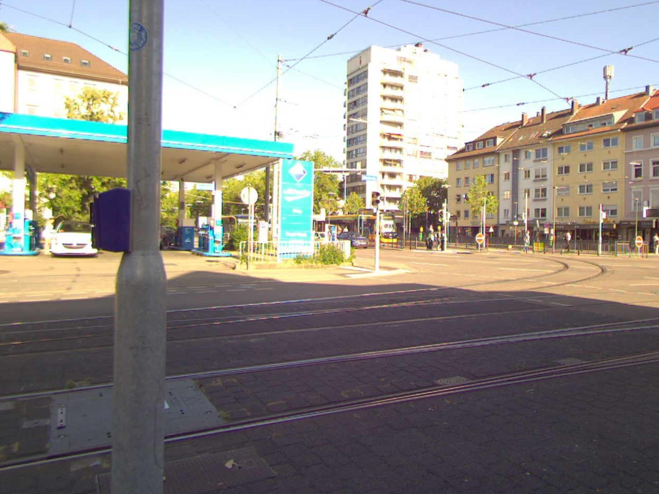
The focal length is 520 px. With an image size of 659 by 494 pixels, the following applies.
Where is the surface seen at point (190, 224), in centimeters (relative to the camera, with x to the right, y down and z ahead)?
(-844, -133, 3239)

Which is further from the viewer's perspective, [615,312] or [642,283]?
[642,283]

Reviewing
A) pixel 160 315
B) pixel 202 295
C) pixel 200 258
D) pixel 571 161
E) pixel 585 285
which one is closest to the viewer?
pixel 160 315

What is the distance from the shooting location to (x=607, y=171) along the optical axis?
62.4 metres

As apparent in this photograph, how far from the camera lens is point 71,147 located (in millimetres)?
24581

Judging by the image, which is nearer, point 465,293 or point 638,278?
point 465,293

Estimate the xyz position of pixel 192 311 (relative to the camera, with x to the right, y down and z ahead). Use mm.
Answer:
(-2155, 980, 8408)

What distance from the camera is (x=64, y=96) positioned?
170 ft

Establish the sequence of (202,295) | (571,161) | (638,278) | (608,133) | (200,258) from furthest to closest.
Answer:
(571,161) → (608,133) → (200,258) → (638,278) → (202,295)

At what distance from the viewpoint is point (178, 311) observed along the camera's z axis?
8.34 metres

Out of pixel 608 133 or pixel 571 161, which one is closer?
pixel 608 133

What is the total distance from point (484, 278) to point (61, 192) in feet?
155

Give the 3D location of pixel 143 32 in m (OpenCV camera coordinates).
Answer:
(-0.61, -0.68, 1.73)

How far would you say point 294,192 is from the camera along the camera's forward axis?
19.9m

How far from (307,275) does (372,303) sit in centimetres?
685

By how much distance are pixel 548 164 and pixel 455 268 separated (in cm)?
5922

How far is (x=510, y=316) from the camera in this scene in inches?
313

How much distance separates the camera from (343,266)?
1910 centimetres

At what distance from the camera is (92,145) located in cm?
2367

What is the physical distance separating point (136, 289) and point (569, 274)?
495 inches

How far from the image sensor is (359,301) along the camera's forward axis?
964cm

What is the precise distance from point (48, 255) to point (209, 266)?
754 cm

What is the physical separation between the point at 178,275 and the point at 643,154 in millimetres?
60636
